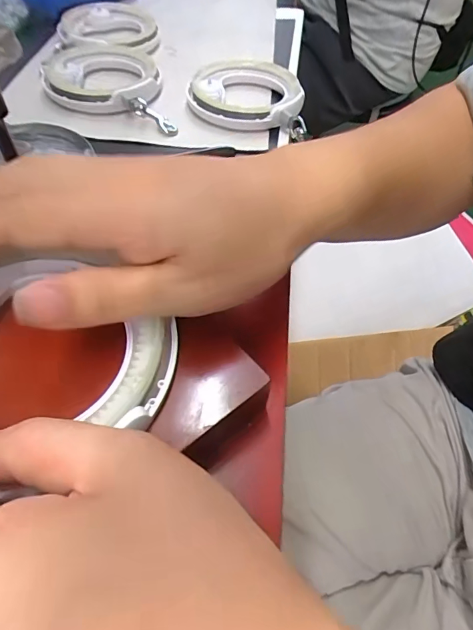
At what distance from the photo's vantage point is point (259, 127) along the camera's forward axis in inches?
17.72

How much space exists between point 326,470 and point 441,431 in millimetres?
110

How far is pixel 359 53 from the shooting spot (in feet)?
3.082

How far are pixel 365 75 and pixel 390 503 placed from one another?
1009 mm

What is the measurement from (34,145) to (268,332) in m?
0.336

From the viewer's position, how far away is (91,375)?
0.206 m

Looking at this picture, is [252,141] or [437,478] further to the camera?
[252,141]

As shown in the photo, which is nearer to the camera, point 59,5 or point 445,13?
point 59,5

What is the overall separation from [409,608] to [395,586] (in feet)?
0.079

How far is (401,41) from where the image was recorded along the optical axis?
0.920 metres

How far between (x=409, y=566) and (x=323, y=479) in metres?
0.101

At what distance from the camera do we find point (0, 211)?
0.166 meters

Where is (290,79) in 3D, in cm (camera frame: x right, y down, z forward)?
(6.4, -28.0, 49.0)

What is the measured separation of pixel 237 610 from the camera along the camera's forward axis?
0.102 metres

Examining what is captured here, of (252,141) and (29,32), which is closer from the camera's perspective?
(252,141)

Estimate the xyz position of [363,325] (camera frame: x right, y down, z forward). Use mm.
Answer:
(250, 20, 813)

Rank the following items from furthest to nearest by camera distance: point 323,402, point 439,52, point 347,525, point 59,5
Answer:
1. point 439,52
2. point 59,5
3. point 323,402
4. point 347,525

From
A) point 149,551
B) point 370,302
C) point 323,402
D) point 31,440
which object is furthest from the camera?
point 370,302

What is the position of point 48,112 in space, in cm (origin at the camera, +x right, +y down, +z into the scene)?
(-20.9, -22.5, 45.9)

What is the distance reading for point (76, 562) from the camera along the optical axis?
9.2 cm

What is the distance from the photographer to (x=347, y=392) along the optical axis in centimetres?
43.1

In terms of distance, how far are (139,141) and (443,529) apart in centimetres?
45.8

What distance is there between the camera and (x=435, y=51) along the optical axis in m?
0.987
